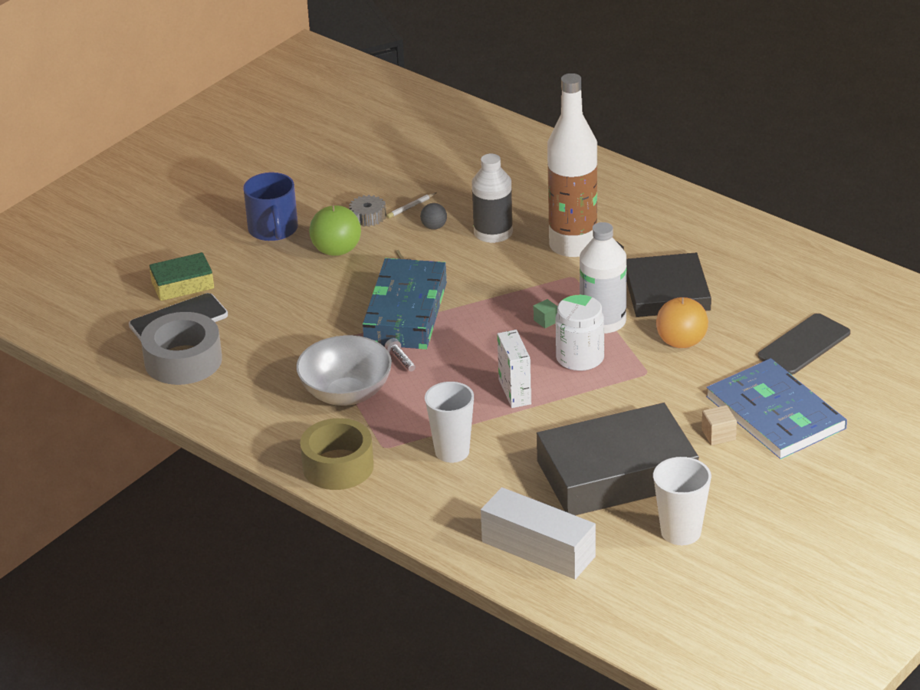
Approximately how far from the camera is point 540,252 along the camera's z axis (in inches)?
152.20

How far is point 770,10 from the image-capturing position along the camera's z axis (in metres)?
5.84

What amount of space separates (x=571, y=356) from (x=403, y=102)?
81.5cm

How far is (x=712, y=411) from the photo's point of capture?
136.82 inches

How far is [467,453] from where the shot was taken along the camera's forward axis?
3.47m

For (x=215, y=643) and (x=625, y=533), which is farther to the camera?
(x=215, y=643)

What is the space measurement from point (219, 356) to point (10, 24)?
665mm

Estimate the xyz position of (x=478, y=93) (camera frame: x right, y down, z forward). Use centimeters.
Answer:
(4.1, -57.2, 559.5)

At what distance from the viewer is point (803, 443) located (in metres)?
3.46

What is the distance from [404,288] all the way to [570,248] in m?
0.29

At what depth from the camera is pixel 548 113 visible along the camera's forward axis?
551.6cm

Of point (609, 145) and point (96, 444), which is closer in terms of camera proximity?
point (96, 444)

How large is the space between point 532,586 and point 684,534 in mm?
218

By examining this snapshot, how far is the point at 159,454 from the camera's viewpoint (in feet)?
15.02

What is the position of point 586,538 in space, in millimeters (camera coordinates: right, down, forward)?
(167, 256, 3252)

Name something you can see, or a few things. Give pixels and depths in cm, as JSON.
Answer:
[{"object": "box", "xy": [405, 302], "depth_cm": 370.4}]

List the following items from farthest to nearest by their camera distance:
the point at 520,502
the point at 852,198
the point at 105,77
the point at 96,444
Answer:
the point at 852,198
the point at 96,444
the point at 105,77
the point at 520,502

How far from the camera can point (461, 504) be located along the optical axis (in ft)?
11.13
